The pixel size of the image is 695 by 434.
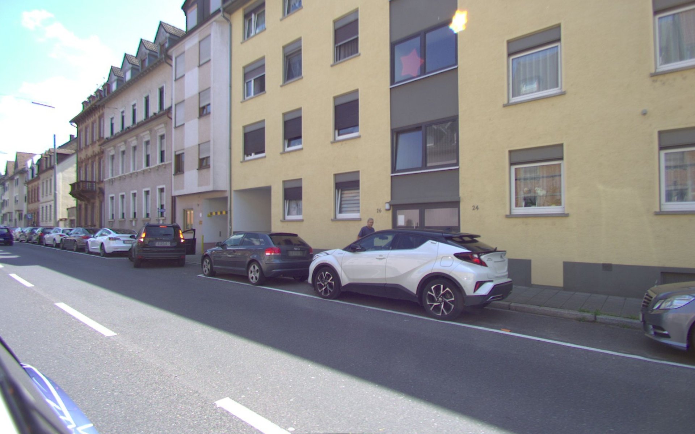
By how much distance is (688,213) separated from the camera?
696 centimetres

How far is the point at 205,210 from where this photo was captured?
19490 mm

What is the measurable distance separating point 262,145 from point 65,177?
41.4 metres

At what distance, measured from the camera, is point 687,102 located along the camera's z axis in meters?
6.97

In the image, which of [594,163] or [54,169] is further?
[54,169]

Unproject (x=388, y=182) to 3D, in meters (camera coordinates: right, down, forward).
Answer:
(1.47, -1.03, 11.52)

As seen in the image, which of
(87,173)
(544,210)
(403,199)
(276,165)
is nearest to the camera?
(544,210)

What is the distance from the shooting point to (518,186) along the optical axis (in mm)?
9270

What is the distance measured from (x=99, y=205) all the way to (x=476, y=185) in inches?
1299

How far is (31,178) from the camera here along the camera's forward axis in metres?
53.8

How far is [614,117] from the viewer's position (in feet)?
25.3

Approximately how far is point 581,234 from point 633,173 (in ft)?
5.10

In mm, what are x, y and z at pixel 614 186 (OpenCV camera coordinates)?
(5817, -608, 7702)

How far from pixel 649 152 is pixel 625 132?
594 millimetres

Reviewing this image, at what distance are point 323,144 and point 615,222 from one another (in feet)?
29.8

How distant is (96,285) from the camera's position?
9.23 meters

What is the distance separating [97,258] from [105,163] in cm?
1579

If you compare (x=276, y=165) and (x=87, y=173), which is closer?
(x=276, y=165)

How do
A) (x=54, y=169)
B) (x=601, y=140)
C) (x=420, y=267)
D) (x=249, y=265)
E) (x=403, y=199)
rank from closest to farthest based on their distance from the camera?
(x=420, y=267)
(x=601, y=140)
(x=249, y=265)
(x=403, y=199)
(x=54, y=169)

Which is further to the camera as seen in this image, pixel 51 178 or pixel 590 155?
pixel 51 178

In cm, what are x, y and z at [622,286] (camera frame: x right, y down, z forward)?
(587, 145, 757)

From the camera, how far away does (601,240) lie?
7.85m

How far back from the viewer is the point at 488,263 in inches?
230
